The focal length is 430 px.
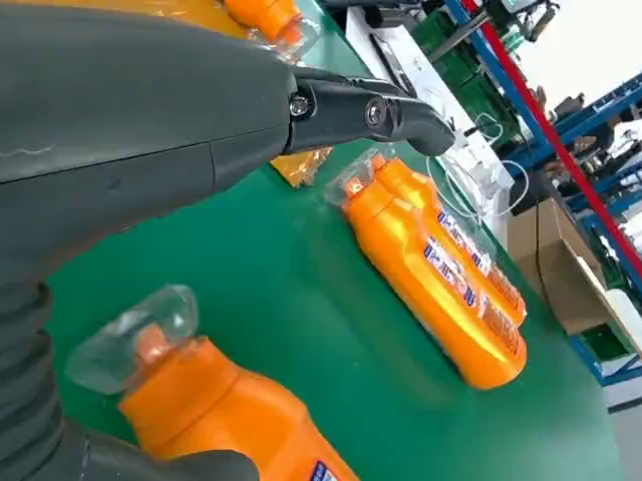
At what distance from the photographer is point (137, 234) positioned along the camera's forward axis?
284 mm

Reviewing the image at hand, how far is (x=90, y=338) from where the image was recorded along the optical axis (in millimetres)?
225

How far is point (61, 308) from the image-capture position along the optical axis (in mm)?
228

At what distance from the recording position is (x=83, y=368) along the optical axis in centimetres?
21.0

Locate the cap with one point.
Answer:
(134, 336)
